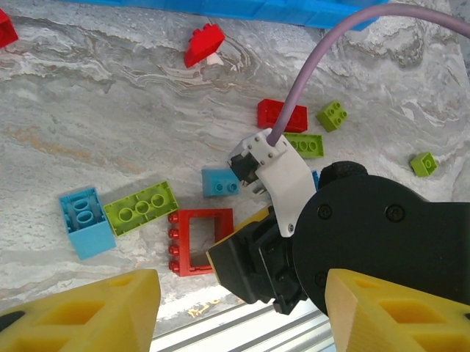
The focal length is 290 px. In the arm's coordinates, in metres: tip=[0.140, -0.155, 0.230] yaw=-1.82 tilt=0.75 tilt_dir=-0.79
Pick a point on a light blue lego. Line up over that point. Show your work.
Light blue lego: at (89, 229)
Where the gripper would land: (148, 246)
Offset right in the image ≈ -0.054 m
Offset up in the image ≈ 0.017 m
Image right, in the arm's axes = (cos(yaw), sin(yaw)) = (cos(-1.82), sin(-1.82)) = (-0.247, -0.969)
Image up, in the arm's axes = (-sin(yaw), cos(yaw)) = (0.969, -0.247)
Move = offset right × image right + offset up × image up = -0.054 × (-0.247, -0.969) + 0.017 × (0.969, -0.247) = (0.030, 0.048) m
New position = tip + move = (0.140, -0.155) + (0.030, 0.048) = (0.170, -0.107) m
Length of the move = √(0.030² + 0.048²) = 0.057 m
Already lined up (within 0.02 m)? 0.057 ≥ 0.02, so no
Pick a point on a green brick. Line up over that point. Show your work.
Green brick: at (152, 203)
Where the gripper would land: (148, 246)
Offset right in the image ≈ -0.001 m
Offset up in the image ≈ 0.042 m
Image right, in the arm's axes = (cos(yaw), sin(yaw)) = (cos(-1.82), sin(-1.82)) = (-0.247, -0.969)
Image up, in the arm's axes = (-sin(yaw), cos(yaw)) = (0.969, -0.247)
Move = offset right × image right + offset up × image up = -0.001 × (-0.247, -0.969) + 0.042 × (0.969, -0.247) = (0.041, -0.009) m
New position = tip + move = (0.140, -0.155) + (0.041, -0.009) = (0.181, -0.164) m
Length of the move = √(0.041² + (-0.009)²) = 0.042 m
Already lined up (within 0.02 m)? 0.042 ≥ 0.02, so no
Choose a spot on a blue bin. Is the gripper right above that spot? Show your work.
Blue bin: at (316, 14)
Where the gripper would land: (148, 246)
Offset right in the image ≈ 0.187 m
Offset up in the image ≈ 0.291 m
Image right, in the arm's axes = (cos(yaw), sin(yaw)) = (cos(-1.82), sin(-1.82)) = (-0.247, -0.969)
Image up, in the arm's axes = (-sin(yaw), cos(yaw)) = (0.969, -0.247)
Move = offset right × image right + offset up × image up = 0.187 × (-0.247, -0.969) + 0.291 × (0.969, -0.247) = (0.236, -0.253) m
New position = tip + move = (0.140, -0.155) + (0.236, -0.253) = (0.376, -0.408) m
Length of the move = √(0.236² + (-0.253)²) = 0.346 m
Lined up (within 0.02 m)? 0.346 ≥ 0.02, so no
